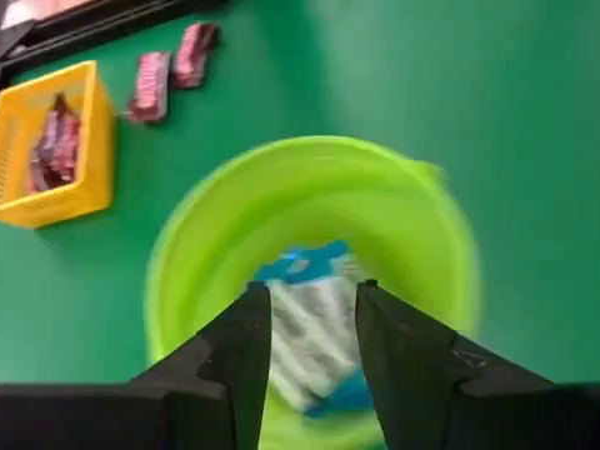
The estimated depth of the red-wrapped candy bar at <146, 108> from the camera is 15.5 inches.
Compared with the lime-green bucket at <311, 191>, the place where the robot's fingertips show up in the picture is lower.
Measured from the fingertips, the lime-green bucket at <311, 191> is 5.6 inches away.
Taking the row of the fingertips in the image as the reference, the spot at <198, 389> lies below it.
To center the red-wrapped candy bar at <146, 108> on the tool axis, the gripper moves 5.5 inches left and 1.2 inches up.
